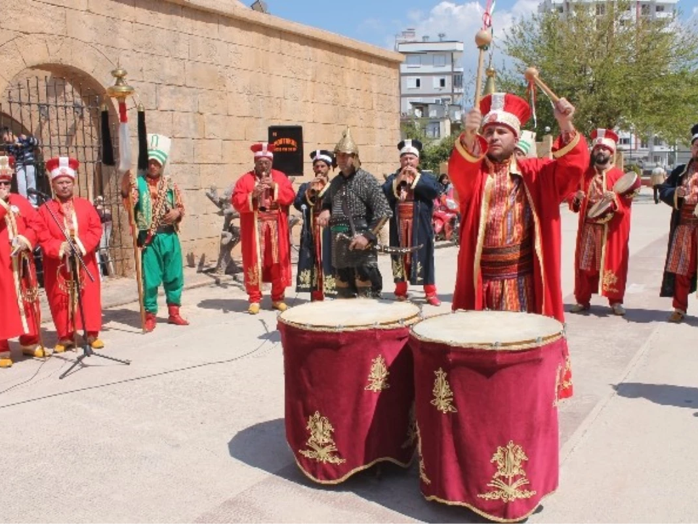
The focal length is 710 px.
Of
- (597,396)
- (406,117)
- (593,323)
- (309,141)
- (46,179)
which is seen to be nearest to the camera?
(597,396)

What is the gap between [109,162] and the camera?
700cm

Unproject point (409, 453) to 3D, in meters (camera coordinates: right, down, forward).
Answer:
(0.33, 1.04, 3.84)

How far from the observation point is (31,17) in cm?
874

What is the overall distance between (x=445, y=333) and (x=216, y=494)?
149 centimetres

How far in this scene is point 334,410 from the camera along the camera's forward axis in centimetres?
361

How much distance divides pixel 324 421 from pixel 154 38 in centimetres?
844

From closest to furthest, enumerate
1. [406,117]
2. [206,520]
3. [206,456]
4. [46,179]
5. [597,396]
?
[206,520] → [206,456] → [597,396] → [46,179] → [406,117]

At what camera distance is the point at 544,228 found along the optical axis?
4.08 m

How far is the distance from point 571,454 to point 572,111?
1.93 metres

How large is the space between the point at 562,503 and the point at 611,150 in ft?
18.1

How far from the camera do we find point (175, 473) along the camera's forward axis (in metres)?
3.97

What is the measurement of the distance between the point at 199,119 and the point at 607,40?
24788 mm

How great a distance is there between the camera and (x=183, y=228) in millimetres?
11112

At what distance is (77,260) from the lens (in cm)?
653

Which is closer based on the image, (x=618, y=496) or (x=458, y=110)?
(x=618, y=496)

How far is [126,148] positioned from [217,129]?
489cm

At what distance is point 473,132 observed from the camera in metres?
3.82

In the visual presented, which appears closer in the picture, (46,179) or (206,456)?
(206,456)

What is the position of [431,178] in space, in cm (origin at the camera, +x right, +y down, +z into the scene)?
(100, -100, 856)

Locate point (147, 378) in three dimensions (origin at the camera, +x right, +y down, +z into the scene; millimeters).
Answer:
(-1630, 945, 5803)

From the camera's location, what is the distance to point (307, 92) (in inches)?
524

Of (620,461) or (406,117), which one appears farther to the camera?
(406,117)
